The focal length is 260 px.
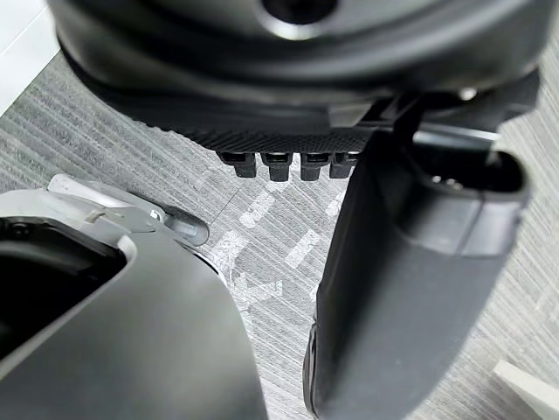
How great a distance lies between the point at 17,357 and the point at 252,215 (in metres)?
0.586

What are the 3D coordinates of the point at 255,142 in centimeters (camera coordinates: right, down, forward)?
(-1.0, -2.3, 7.6)

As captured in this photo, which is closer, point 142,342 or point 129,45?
point 129,45

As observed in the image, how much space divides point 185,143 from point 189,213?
155mm

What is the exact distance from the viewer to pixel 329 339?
0.071m

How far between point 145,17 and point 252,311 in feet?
2.294

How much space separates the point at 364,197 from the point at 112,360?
9.0 cm

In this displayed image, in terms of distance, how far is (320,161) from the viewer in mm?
115

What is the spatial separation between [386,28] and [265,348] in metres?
0.770

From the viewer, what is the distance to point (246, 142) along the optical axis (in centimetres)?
7.6

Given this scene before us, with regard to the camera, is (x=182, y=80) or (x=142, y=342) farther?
(x=142, y=342)

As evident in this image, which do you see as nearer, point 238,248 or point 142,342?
point 142,342

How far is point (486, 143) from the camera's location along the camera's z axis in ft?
0.157

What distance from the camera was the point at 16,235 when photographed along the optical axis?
9.7 centimetres

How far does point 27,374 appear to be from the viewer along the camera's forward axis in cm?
6.2

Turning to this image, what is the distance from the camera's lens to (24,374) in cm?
6.1

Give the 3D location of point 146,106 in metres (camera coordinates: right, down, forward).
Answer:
(-0.029, -0.023, 0.052)

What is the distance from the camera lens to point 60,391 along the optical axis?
65mm

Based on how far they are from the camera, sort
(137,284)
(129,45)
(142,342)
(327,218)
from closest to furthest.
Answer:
(129,45), (142,342), (137,284), (327,218)

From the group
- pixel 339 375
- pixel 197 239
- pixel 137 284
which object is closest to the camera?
pixel 339 375

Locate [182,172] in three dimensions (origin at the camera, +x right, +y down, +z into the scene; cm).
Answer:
(-23.9, -11.0, 58.2)

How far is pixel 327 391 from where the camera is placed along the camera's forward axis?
0.255 ft

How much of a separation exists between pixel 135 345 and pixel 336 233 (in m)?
0.080
